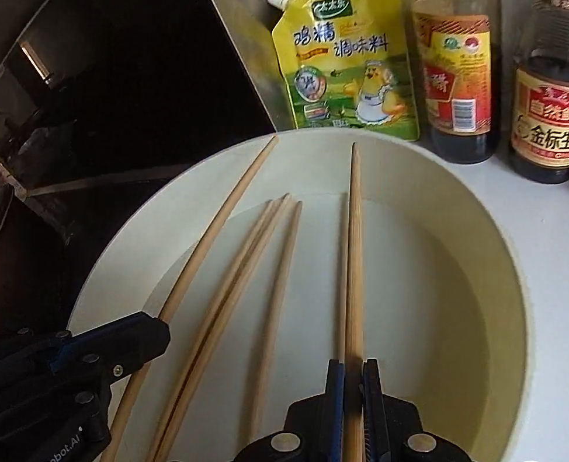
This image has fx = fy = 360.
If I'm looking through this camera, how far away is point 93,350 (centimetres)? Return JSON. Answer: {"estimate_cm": 13}
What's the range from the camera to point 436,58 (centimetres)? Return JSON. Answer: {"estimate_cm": 22}
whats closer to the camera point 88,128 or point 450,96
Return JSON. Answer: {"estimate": "point 450,96"}
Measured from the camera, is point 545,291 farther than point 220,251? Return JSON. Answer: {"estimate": false}
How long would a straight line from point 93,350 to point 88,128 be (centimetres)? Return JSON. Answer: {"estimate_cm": 43}
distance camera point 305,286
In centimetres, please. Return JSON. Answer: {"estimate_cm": 23}
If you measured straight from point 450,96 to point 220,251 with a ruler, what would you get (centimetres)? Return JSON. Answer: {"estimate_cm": 21}
